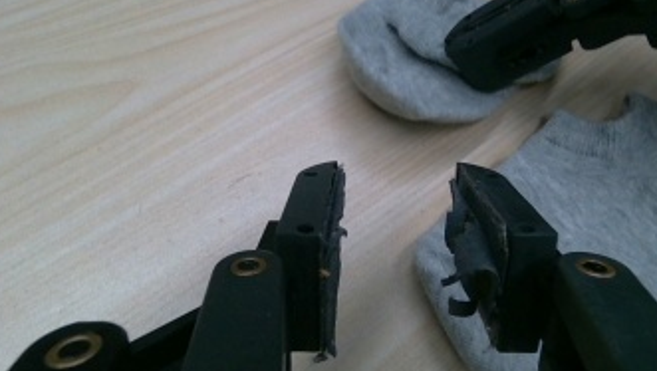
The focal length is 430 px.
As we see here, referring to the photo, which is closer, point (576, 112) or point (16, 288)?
point (16, 288)

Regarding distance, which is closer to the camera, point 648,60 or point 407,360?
point 407,360

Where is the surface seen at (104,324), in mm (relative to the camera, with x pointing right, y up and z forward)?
(-32, -20, 64)

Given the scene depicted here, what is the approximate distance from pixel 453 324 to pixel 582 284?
6.0cm

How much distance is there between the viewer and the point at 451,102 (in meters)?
0.159

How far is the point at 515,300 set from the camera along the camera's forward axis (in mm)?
74

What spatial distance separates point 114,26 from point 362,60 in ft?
0.340

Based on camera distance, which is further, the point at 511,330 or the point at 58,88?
the point at 58,88

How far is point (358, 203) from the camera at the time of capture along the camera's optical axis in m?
0.145

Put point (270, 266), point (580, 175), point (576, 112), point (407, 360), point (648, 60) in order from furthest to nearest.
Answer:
point (648, 60)
point (576, 112)
point (580, 175)
point (407, 360)
point (270, 266)

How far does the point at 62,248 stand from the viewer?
0.132 meters

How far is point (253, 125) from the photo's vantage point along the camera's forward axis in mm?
160

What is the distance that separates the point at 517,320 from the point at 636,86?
0.171 m

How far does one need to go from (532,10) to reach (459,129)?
49 mm

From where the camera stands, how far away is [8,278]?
12.6 centimetres

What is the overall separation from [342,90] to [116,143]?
0.275 ft

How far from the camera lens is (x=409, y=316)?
0.126 metres

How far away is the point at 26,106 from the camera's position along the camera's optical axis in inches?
6.20

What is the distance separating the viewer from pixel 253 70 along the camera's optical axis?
0.175 m

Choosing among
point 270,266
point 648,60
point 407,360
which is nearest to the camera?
point 270,266

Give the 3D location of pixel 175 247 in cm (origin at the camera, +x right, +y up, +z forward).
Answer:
(-4.6, -1.8, 13.4)

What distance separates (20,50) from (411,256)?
0.540 feet

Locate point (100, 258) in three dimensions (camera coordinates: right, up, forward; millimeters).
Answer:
(-66, -21, 131)
